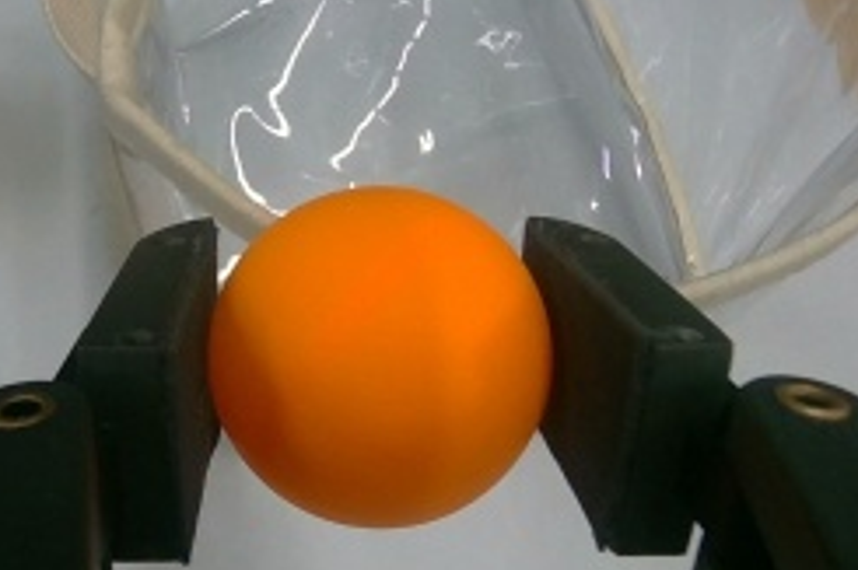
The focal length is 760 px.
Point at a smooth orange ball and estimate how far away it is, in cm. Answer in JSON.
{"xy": [376, 323], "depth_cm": 8.7}
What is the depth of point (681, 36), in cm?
37.5
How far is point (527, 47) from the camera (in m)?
0.380
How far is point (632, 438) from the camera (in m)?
0.079
